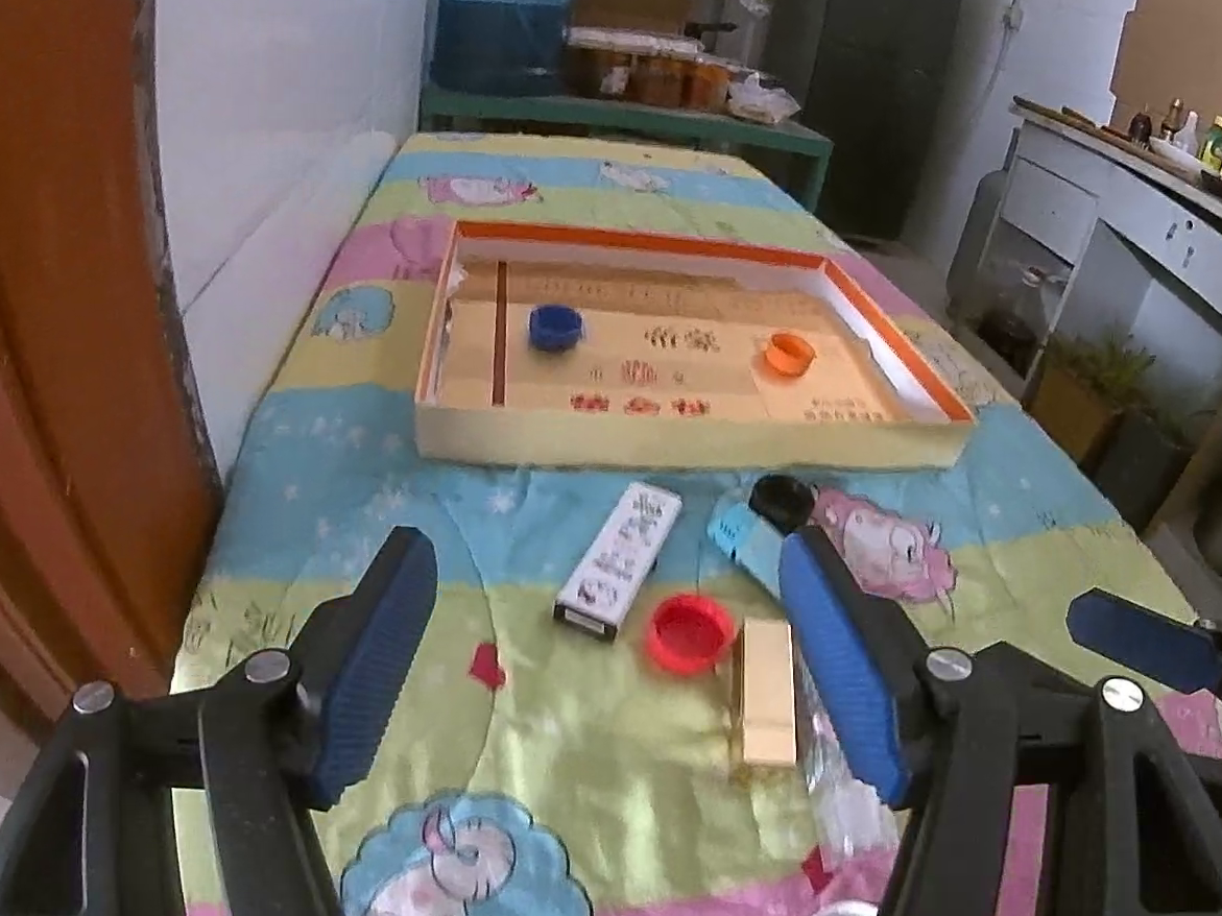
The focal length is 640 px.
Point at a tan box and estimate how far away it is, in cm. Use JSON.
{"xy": [768, 690], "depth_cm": 19.0}
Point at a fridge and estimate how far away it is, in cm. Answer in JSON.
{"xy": [880, 48], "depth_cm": 192.2}
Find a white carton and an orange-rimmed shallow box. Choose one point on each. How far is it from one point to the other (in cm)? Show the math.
White carton: pixel (619, 564), depth ~ 23.8 cm
Orange-rimmed shallow box: pixel (901, 361), depth ~ 39.6 cm
Offset in the image plane ~ 20.6 cm
Depth offset = 39.6 - 23.8 = 15.8 cm
Total distance = sqrt(offset in the image plane**2 + depth offset**2) = sqrt(20.6**2 + 15.8**2) = 26.0 cm
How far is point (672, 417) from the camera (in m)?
0.284
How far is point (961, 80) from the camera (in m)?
2.061
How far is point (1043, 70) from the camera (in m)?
1.689
